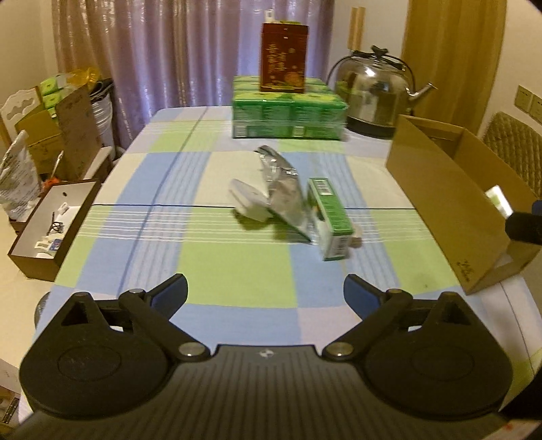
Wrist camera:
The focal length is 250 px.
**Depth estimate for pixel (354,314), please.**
Pixel (354,314) sits about 261 millimeters away.

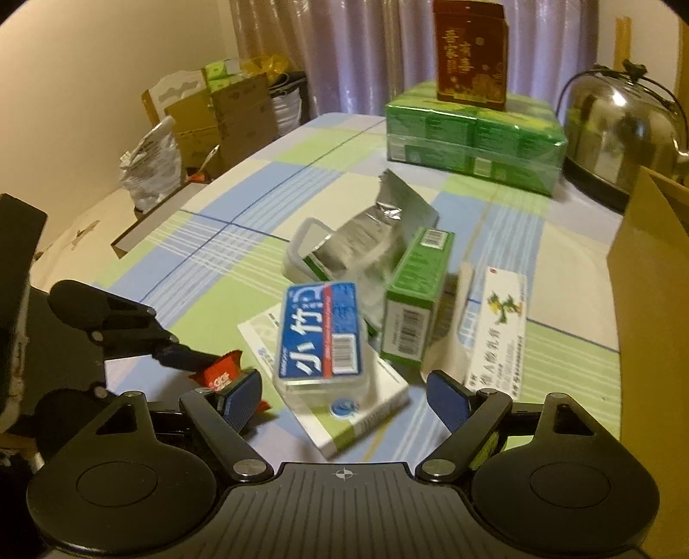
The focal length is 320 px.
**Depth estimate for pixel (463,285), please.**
Pixel (463,285) sits about 273 millimeters away.

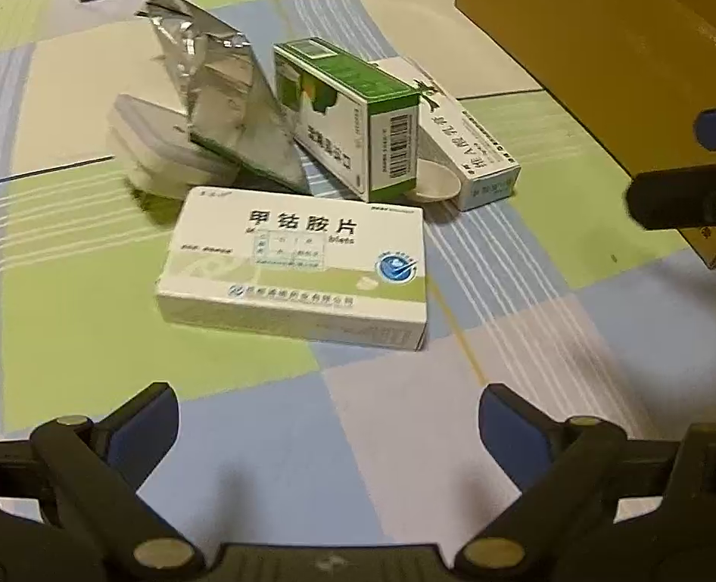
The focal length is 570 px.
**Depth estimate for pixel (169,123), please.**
Pixel (169,123) sits about 255 millimeters away.

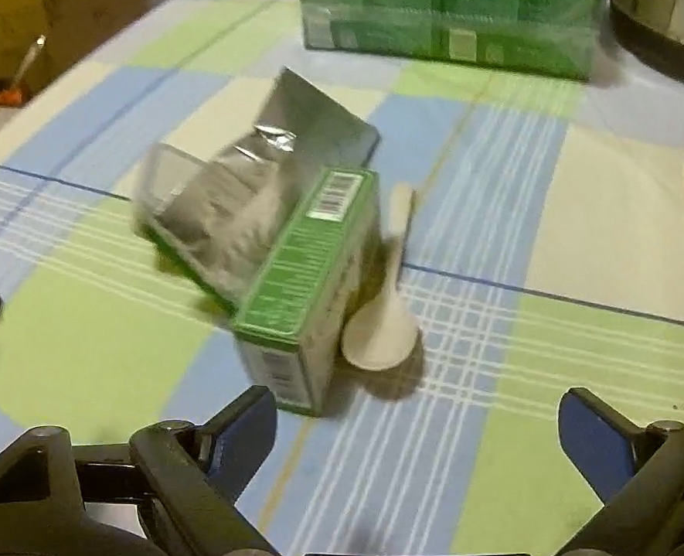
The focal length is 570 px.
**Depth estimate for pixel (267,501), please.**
Pixel (267,501) sits about 222 millimeters away.

